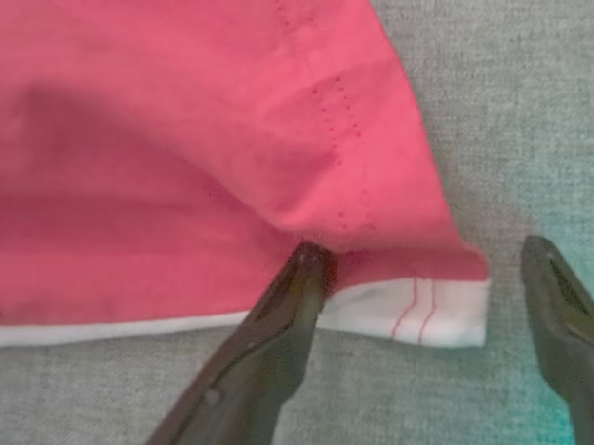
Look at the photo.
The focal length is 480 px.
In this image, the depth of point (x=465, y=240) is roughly 10 cm.
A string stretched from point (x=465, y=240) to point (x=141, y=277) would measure 7 cm.
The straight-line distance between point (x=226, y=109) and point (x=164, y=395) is 6 cm.
